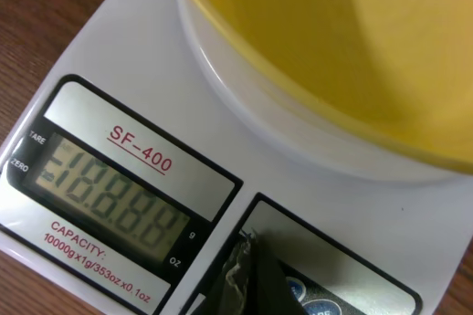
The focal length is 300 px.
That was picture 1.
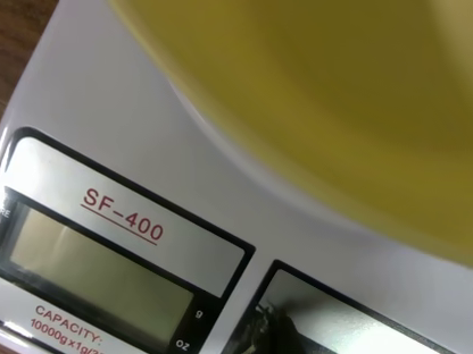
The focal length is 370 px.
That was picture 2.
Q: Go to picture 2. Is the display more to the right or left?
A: left
